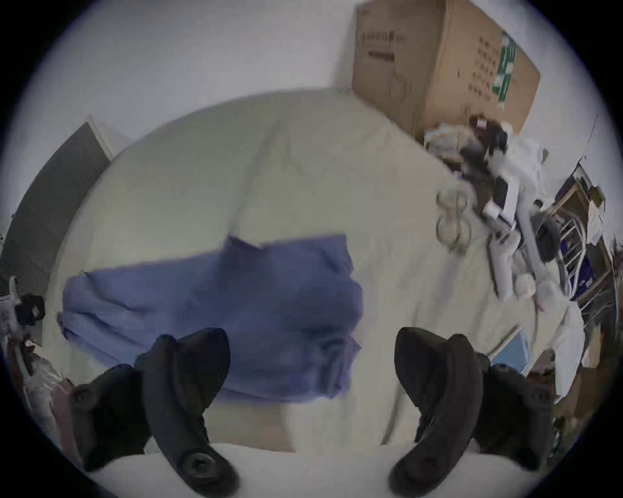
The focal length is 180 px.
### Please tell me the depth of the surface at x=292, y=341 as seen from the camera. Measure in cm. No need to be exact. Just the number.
17

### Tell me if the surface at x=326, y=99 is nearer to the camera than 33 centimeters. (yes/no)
no

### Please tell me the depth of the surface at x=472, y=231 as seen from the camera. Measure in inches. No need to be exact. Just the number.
10

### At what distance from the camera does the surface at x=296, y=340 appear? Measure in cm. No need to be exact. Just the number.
17

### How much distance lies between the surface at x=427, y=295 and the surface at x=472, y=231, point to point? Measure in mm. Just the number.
175

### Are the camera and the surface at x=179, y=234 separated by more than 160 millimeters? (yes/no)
yes

